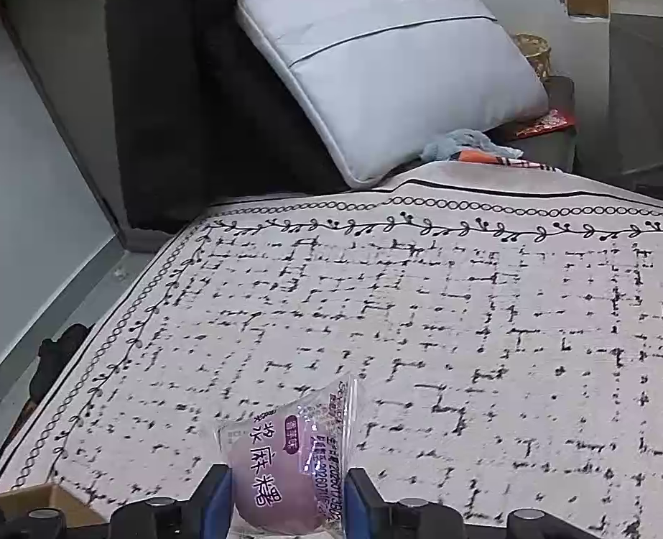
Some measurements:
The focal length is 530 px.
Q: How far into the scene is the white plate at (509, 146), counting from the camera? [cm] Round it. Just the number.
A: No white plate in this image
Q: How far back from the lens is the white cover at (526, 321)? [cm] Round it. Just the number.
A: 41
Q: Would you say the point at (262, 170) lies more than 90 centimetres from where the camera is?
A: No
